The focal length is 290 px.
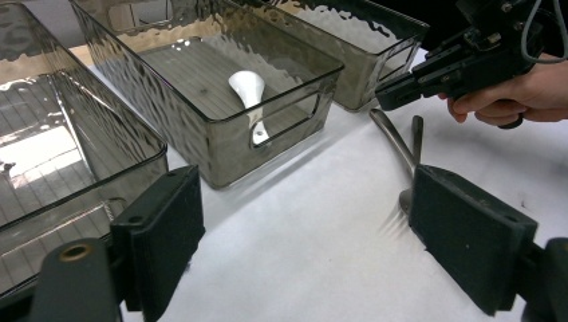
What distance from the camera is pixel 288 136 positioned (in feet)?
0.904

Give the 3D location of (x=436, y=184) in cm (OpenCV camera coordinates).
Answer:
(4.4, 0.7, 8.5)

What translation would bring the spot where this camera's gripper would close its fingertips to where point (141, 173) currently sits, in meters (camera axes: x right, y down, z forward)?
(-0.090, 0.000, 0.051)

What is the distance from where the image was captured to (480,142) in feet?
1.147

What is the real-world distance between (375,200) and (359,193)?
1.5 centimetres

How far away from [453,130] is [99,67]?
0.434 meters

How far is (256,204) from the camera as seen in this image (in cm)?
24.5

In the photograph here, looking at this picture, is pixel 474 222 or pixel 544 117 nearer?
pixel 474 222

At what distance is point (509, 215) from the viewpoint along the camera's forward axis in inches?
2.59

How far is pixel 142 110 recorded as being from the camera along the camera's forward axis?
294mm

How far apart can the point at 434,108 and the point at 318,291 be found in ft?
1.006

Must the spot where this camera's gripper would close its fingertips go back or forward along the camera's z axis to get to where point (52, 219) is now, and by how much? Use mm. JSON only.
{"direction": "forward", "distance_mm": 25}

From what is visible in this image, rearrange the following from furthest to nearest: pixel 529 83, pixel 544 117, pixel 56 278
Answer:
pixel 544 117
pixel 529 83
pixel 56 278

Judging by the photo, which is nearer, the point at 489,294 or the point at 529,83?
the point at 489,294

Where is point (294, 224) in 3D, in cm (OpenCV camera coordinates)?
(0.8, 5.1, 23.6)

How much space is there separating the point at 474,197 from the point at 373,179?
0.700 feet

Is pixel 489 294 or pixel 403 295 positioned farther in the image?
pixel 403 295

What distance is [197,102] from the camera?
32.6cm

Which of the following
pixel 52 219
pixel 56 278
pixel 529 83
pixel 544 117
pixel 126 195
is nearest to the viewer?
pixel 56 278

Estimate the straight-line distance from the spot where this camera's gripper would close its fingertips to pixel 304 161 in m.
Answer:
0.174

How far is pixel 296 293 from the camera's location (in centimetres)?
19.9

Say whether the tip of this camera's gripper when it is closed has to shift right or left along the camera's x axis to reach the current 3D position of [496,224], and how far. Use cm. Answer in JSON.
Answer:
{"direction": "right", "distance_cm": 3.9}

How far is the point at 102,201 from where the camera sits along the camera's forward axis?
156 millimetres

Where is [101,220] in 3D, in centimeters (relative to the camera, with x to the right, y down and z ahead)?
(-10.5, 3.4, 16.5)

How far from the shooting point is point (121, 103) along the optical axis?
0.195 metres

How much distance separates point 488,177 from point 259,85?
0.270 m

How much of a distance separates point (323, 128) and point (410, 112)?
13.1cm
